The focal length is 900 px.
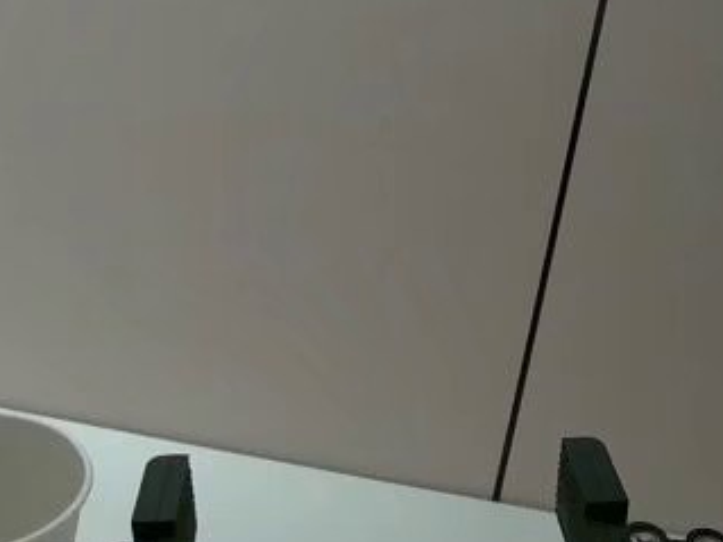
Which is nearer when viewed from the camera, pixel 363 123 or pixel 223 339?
pixel 363 123

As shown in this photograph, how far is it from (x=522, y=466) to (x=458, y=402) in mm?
54

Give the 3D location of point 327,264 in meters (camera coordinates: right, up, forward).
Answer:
(-0.019, 0.004, 0.499)

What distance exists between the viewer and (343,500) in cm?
51.5

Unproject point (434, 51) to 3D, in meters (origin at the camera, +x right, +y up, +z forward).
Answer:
(0.037, 0.113, 0.454)

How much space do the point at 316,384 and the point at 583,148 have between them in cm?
20.2

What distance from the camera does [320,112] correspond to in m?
0.471

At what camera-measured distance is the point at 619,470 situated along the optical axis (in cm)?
52.1

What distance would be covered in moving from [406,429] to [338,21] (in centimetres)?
23.6

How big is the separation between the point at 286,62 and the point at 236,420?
215 millimetres

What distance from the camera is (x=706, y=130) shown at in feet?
1.478

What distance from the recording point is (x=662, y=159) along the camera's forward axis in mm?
458

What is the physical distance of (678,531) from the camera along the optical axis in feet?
1.738

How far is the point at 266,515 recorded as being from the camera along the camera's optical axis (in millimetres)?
493

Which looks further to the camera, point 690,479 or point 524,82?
point 690,479

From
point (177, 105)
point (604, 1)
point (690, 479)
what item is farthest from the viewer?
point (690, 479)

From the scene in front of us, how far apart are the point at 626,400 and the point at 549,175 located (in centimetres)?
13.7

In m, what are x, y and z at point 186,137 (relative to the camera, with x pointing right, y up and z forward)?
(-0.095, 0.073, 0.484)

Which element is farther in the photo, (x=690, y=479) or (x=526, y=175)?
(x=690, y=479)

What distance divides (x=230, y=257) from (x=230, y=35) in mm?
124

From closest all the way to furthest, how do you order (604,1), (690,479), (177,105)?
(604,1)
(177,105)
(690,479)

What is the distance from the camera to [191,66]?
0.470m

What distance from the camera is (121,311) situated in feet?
1.717
